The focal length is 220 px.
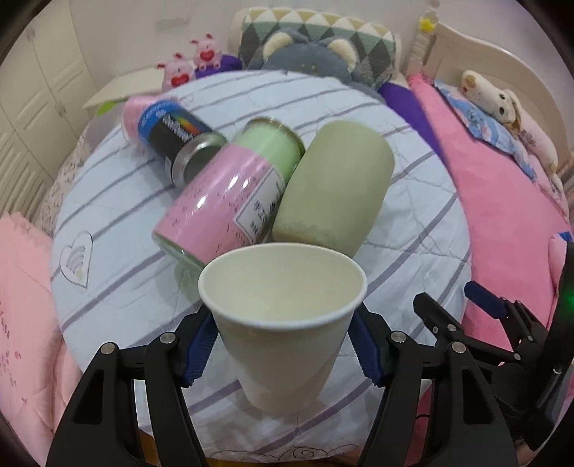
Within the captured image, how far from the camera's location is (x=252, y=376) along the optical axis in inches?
3.57

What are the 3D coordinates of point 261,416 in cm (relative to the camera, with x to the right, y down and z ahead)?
(-1.5, 13.4, 12.4)

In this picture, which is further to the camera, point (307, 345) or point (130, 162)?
point (130, 162)

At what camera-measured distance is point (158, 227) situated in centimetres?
12.6

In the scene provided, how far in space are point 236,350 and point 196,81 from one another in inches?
17.15

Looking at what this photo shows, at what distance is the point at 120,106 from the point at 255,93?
39.05 inches

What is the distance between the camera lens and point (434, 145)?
491 mm

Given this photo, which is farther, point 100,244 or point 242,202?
point 100,244

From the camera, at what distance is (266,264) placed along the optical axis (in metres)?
0.106

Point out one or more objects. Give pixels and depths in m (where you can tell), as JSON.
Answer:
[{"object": "dark can", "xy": [175, 136], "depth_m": 0.164}, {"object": "round striped cushion", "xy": [118, 251], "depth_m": 0.174}, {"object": "green foam roll", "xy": [334, 190], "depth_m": 0.135}, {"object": "pink-labelled jar", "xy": [230, 201], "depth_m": 0.134}, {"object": "white paper cup", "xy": [283, 323]}]

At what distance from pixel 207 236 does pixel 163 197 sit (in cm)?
12.0

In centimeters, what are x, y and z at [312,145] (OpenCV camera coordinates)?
(2.4, -7.1, 16.4)

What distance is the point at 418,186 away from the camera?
223 millimetres

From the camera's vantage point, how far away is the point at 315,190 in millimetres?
137

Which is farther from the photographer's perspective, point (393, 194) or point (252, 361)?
point (393, 194)

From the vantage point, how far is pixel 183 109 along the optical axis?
0.188 m

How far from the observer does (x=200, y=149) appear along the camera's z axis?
0.167 meters

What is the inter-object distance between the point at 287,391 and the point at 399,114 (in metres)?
0.758
